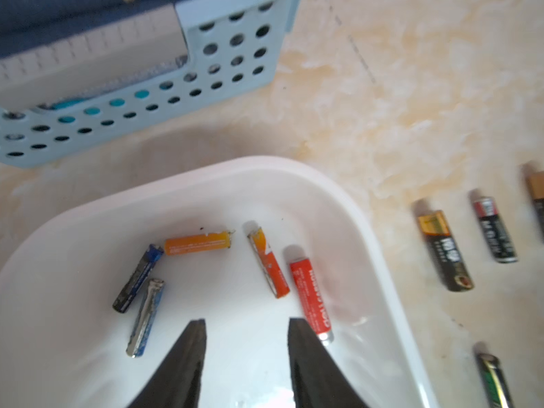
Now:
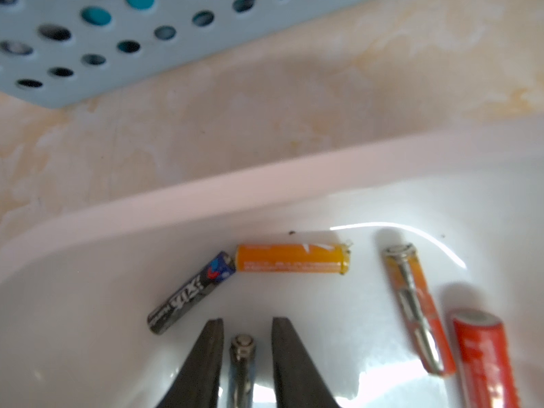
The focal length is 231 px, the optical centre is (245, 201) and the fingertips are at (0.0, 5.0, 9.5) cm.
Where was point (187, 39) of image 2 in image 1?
[121, 124]
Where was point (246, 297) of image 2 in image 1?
[173, 273]
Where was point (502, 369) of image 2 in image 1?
[307, 282]
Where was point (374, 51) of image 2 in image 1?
[232, 125]
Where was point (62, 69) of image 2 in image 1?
[39, 145]
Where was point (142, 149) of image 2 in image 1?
[94, 190]
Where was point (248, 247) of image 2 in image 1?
[171, 239]
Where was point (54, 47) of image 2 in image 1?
[38, 134]
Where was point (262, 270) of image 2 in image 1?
[181, 251]
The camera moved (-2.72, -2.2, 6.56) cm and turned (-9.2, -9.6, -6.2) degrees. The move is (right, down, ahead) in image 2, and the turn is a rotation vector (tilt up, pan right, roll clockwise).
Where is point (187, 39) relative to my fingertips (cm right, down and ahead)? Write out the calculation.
Same point in image 1: (121, 124)
Lens distortion: small
With the camera's turn undone = (121, 124) rotated by (9.2, 9.6, 6.2) degrees = (171, 76)
Shift in y = 76 - 39 = 37 px
Pixels from centre = 76 - 201 = -125 px
Depth = (focal length × move down - pixels from centre × move ahead) / shift = (231 × (-2.2) - (-125) × 6.56) / 37 = (-508.2 - (-820)) / 37 = 311.8 / 37 = 8.4 cm
Right of the camera ≈ -2.1 cm
Down from the camera ≈ -5.5 cm
From the fingertips = (right, down, depth) - fingertips = (-2.1, -5.5, 8.4) - (0.0, 5.0, 9.5) = (-2.1, -10.5, -1.1) cm
Would closing now pinch that exact spot? no
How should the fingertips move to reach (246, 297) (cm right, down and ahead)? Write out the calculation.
Same point in image 1: (173, 273)
Lens distortion: small
With the camera's turn undone = (173, 273) rotated by (9.2, 9.6, 6.2) degrees = (211, 226)
Shift in y = 226 - 297 = -71 px
Pixels from centre = 226 - 201 = 25 px
Depth = (focal length × move down - pixels from centre × move ahead) / shift = (231 × (-2.2) - 25 × 6.56) / (-71) = (-508.2 - 164) / (-71) = -672.2 / (-71) = 9.5 cm
Right of the camera ≈ 0.0 cm
Down from the camera ≈ 3.7 cm
From the fingertips = (right, down, depth) - fingertips = (0.0, 3.7, 9.5) - (0.0, 5.0, 9.5) = (0.0, -1.3, 0.0) cm
Would closing now pinch that exact spot? maybe
